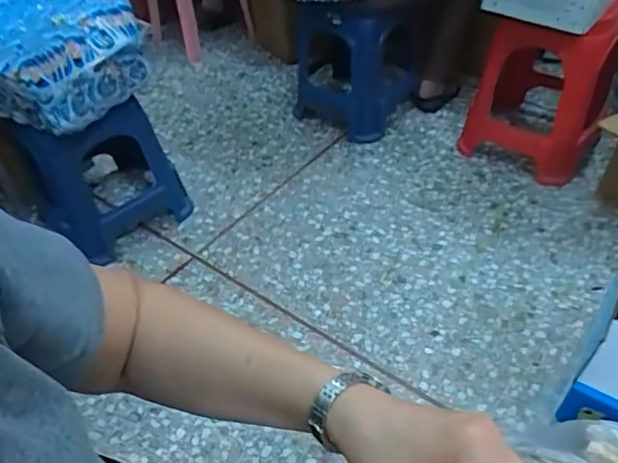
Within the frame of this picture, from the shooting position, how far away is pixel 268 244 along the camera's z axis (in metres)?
1.56

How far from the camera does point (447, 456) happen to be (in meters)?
0.25

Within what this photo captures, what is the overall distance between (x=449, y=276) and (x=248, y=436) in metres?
0.67

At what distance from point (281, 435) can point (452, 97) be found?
1.56 metres

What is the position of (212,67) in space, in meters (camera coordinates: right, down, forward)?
(-0.397, -0.673, 2.346)

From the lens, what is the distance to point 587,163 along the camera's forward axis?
1705mm

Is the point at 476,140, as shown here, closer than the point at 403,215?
No

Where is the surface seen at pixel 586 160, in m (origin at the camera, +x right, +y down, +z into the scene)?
(0.871, -0.217, 1.702)

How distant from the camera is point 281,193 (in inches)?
69.44

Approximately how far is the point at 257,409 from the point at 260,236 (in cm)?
124.4

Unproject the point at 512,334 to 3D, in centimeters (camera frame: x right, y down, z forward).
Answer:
(49.8, 25.4, 128.4)

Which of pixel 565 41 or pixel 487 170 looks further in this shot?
pixel 487 170

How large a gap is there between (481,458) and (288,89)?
204.2 cm

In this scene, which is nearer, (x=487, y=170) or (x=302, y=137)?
(x=487, y=170)

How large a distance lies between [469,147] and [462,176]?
0.436ft

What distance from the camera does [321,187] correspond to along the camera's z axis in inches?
68.70

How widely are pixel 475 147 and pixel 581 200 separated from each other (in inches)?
15.73

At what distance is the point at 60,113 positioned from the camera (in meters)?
1.21

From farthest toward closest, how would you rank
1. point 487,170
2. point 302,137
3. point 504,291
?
point 302,137 → point 487,170 → point 504,291

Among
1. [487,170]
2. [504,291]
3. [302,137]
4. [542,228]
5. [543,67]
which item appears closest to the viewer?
[504,291]

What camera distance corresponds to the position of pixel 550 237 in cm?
151.3

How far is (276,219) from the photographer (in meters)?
1.63

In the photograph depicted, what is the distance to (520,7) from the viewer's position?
1.44 meters
